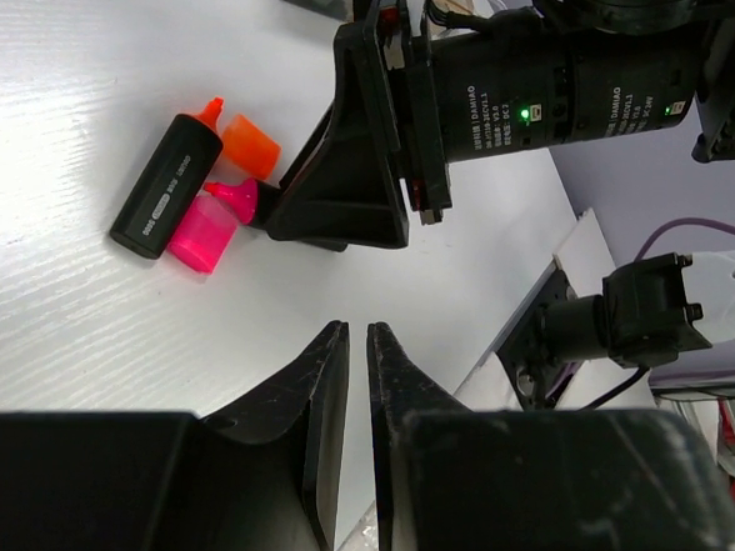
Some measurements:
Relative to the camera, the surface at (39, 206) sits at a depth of 201 mm.
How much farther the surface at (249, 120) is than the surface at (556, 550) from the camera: 250 mm.
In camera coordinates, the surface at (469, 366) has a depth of 399 mm.
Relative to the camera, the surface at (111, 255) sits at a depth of 217 mm.
